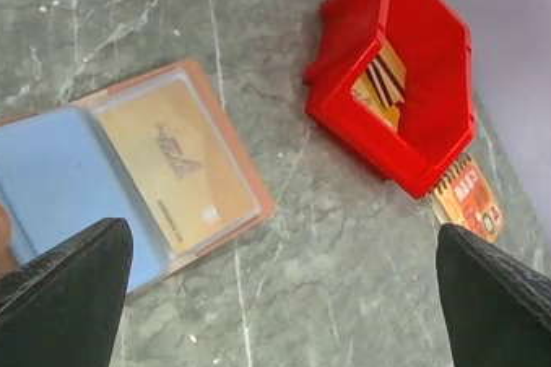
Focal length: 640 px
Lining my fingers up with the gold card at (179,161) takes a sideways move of 6.0 cm left.
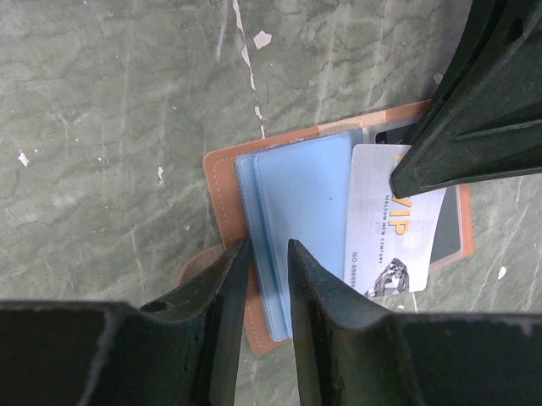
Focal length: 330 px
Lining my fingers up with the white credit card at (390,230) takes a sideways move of 6.3 cm right.
